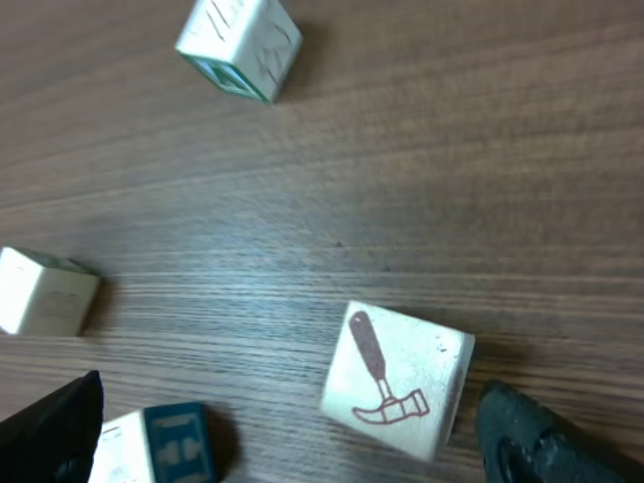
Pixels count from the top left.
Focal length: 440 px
If a text caption were centered exactly between the pale cube located at (x=399, y=366) and the blue-faced cube located at (x=242, y=39), on which side of the caption would the pale cube located at (x=399, y=366) be: right or left?
Right
Someone named the side of the pale cube located at (x=399, y=366) that the blue-faced cube located at (x=242, y=39) is on and got it wrong. Which side did they name, right or left?
Right
